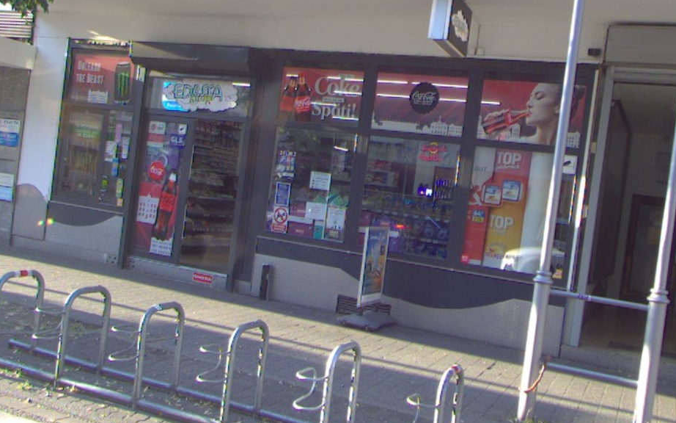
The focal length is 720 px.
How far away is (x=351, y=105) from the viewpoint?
9367 millimetres

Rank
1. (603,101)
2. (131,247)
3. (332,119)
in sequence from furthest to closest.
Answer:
(131,247) > (332,119) > (603,101)

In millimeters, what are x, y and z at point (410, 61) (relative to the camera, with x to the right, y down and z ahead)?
(905, -1805, 9028)

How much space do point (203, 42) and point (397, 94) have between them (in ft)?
10.1

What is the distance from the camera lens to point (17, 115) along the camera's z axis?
1177 cm

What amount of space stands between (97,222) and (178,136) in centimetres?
186

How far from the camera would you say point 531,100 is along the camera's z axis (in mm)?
8399

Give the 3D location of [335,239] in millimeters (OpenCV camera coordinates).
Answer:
(-27, 348, 9419)

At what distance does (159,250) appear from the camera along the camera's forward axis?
10630 millimetres

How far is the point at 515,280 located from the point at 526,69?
7.78 ft

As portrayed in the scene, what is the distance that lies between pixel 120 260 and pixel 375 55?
475 cm

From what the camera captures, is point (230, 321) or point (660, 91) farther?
point (660, 91)

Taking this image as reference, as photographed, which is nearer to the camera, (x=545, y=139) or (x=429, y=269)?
(x=545, y=139)

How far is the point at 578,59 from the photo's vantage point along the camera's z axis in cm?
550

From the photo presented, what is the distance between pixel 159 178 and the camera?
35.1 feet

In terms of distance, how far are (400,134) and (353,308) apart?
2.22 meters

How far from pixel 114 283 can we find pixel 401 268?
375 centimetres

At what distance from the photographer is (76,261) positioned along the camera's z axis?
36.6 feet

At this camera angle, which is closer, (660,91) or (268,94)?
(660,91)

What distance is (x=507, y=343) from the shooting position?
842cm

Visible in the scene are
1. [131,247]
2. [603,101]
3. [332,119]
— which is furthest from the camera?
[131,247]

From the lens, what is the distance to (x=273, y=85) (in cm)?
985

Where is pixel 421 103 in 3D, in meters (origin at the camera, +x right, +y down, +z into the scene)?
(1.03, -1.27, 8.87)
